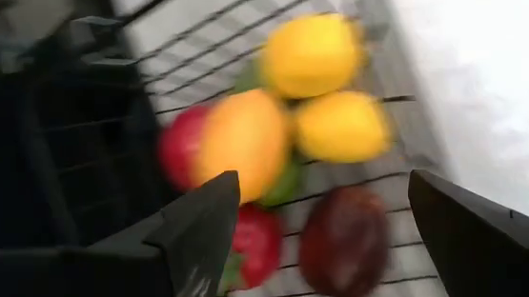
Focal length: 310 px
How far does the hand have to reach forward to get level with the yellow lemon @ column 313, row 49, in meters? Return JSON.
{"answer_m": 0.088}
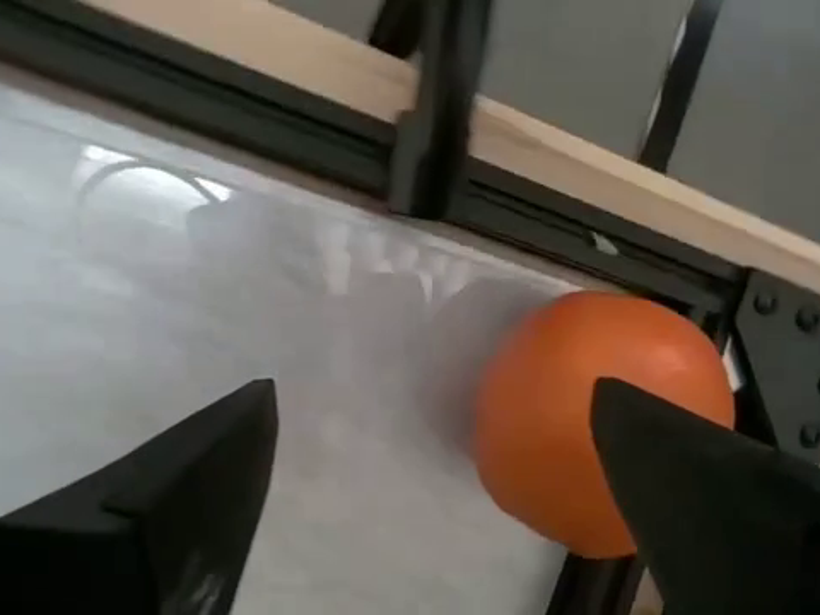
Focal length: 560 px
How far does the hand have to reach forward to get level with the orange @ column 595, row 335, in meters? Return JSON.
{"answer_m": 0.041}
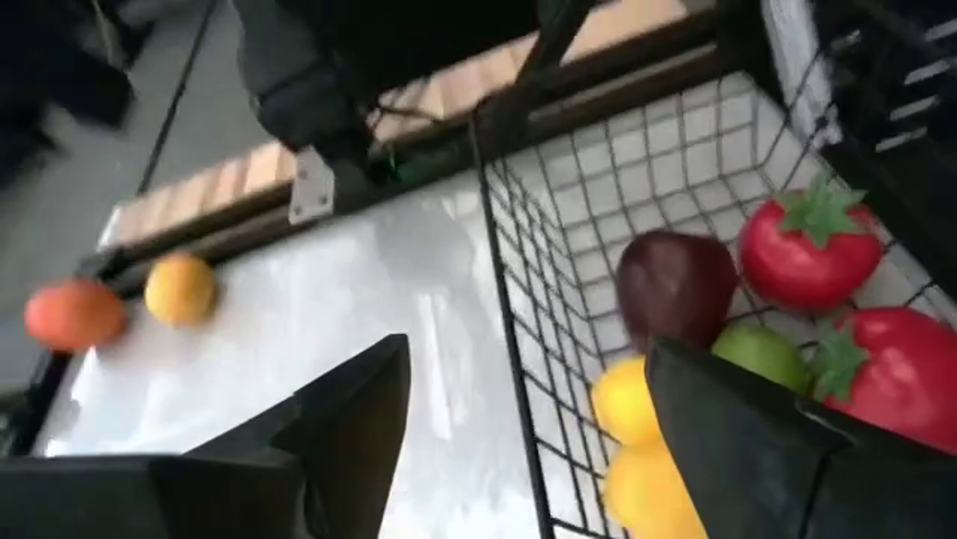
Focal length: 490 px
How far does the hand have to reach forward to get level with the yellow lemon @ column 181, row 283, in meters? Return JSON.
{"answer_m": 0.318}
